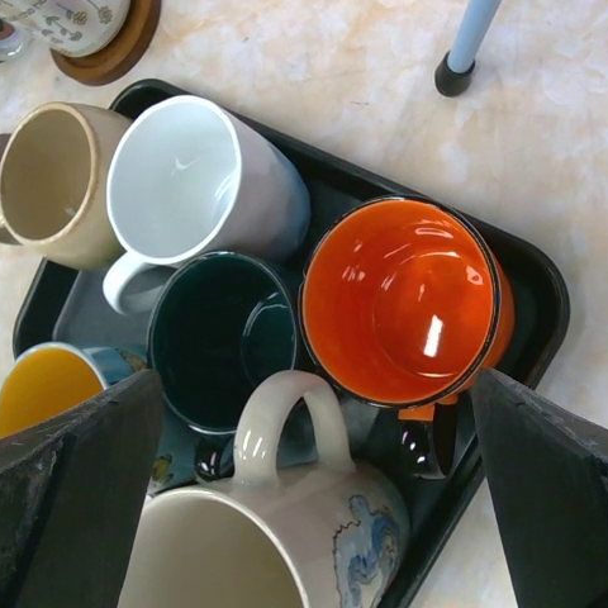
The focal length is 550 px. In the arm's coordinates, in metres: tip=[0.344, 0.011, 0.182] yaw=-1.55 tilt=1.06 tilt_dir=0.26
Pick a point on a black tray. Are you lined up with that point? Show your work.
Black tray: at (341, 184)
Going straight down, the gripper lands at: (413, 385)
Offset right in the picture ≈ -0.056 m
Offset up in the picture ≈ 0.119 m
Picture right, in the arm's axes = (cos(yaw), sin(yaw)) = (cos(-1.55), sin(-1.55)) = (0.021, -1.000)
Picture up, in the arm's axes = (-sin(yaw), cos(yaw)) = (1.000, 0.021)
Move = offset right · picture right + offset up · picture up = -0.056 · (0.021, -1.000) + 0.119 · (1.000, 0.021) = (0.118, 0.058) m
Target = tip + move = (0.344, 0.011) + (0.118, 0.058) = (0.462, 0.069) m
Length of the move = √(0.118² + 0.058²) = 0.131 m
Lined up (within 0.02 m)? 0.131 ≥ 0.02, so no
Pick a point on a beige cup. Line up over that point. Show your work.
Beige cup: at (46, 215)
Going straight down, the gripper lands at: (413, 385)
Offset right in the picture ≈ -0.228 m
Offset up in the picture ≈ 0.104 m
Picture right, in the arm's axes = (cos(yaw), sin(yaw)) = (cos(-1.55), sin(-1.55)) = (0.021, -1.000)
Picture up, in the arm's axes = (-sin(yaw), cos(yaw)) = (1.000, 0.021)
Move = offset right · picture right + offset up · picture up = -0.228 · (0.021, -1.000) + 0.104 · (1.000, 0.021) = (0.099, 0.230) m
Target = tip + move = (0.344, 0.011) + (0.099, 0.230) = (0.443, 0.241) m
Length of the move = √(0.099² + 0.230²) = 0.250 m
Lined up before the move (within 0.02 m)? 0.250 ≥ 0.02, so no
